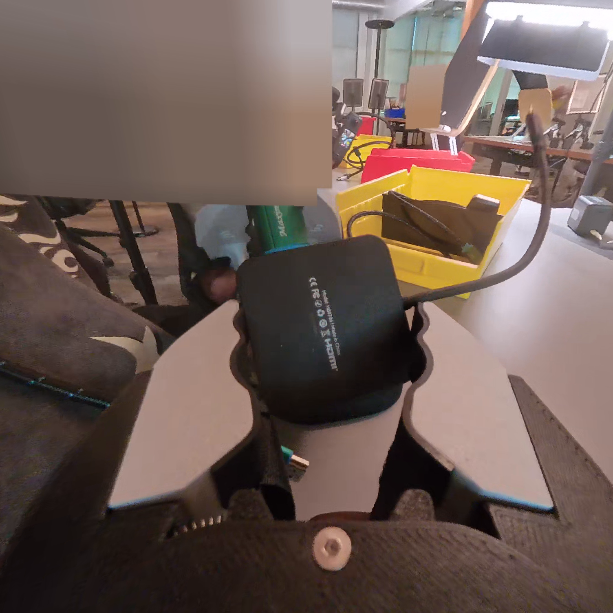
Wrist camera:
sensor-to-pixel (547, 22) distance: 64 cm.
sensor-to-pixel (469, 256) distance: 47 cm.
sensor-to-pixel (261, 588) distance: 4 cm.
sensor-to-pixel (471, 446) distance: 7 cm.
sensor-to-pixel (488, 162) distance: 468 cm.
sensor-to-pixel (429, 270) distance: 40 cm.
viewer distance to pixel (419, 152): 103 cm.
